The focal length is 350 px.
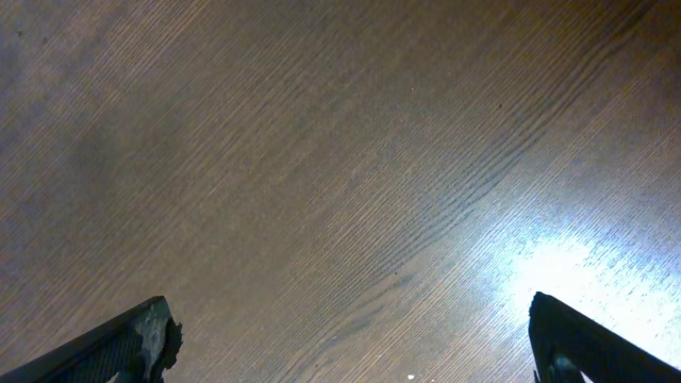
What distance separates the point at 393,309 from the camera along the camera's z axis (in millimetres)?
290

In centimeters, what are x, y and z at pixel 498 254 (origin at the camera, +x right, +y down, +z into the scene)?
(13.7, 5.5, 29.3)

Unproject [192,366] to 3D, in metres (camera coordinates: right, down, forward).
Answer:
(-0.120, 0.146, 0.284)

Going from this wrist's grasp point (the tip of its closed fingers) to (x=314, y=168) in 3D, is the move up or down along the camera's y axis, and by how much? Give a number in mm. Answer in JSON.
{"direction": "up", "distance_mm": 53}

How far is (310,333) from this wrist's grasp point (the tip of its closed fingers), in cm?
21.1

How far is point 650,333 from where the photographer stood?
0.982 ft

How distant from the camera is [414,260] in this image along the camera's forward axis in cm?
29.0

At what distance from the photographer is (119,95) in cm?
28.0

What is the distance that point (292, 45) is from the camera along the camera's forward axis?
0.285 metres

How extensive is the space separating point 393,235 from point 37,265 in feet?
0.957

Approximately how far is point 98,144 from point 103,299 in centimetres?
12.7

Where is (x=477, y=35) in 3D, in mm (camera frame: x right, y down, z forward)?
(119, -131, 291)

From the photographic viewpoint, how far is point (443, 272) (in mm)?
291

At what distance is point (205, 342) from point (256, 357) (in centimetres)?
4.4

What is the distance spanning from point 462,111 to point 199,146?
22.1 cm

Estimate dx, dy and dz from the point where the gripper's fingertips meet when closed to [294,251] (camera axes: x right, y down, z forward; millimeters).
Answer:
(-35, 16, 191)

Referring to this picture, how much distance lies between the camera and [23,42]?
27.7 centimetres

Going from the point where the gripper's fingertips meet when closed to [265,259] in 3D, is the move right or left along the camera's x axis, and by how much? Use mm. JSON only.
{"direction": "left", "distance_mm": 59}

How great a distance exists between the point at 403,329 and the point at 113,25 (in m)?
0.348

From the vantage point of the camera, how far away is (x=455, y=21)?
290mm

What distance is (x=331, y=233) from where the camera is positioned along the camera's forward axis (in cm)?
28.7

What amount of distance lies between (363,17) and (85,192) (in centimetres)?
27.0
